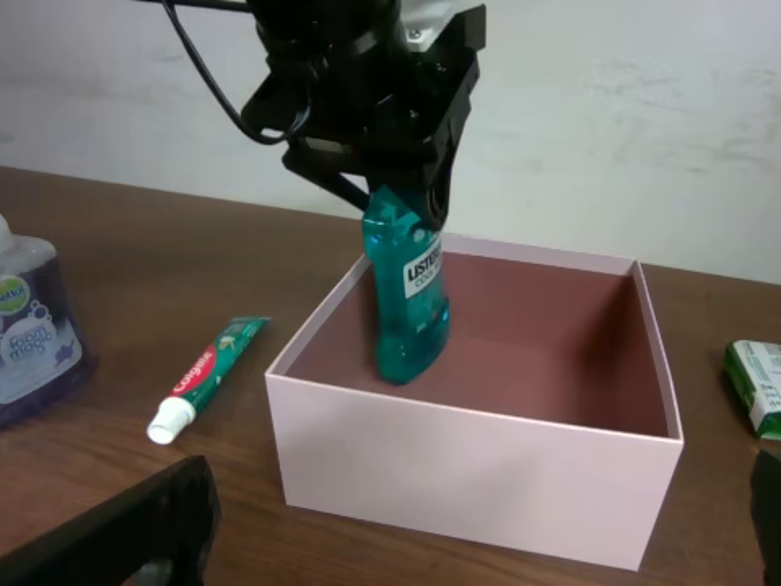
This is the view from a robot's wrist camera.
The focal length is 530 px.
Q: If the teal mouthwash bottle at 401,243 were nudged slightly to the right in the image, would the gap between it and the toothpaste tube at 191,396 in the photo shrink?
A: No
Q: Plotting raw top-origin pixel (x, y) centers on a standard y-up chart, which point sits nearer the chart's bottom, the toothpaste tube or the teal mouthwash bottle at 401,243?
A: The teal mouthwash bottle
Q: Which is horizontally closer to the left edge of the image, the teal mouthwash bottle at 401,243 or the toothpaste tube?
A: The toothpaste tube
